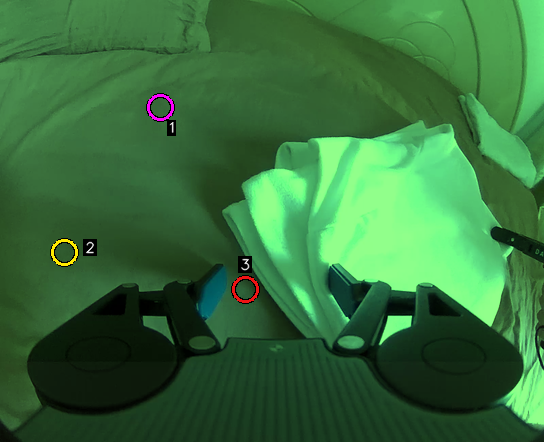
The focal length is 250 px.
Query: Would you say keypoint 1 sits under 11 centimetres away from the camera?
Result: No
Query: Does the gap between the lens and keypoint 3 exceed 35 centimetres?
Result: No
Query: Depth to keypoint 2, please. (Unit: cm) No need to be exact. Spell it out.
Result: Thirteen centimetres
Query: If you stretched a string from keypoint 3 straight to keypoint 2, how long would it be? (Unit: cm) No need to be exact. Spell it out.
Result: Thirteen centimetres
